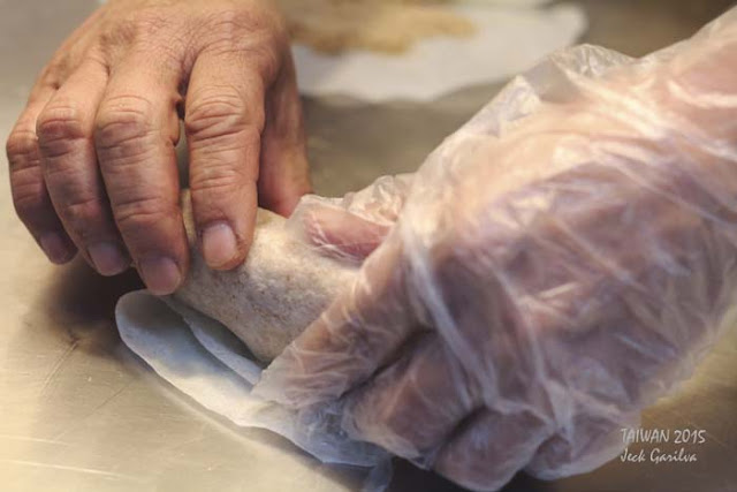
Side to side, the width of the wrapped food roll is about 5.1 cm.
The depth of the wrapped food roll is 44.5 cm.
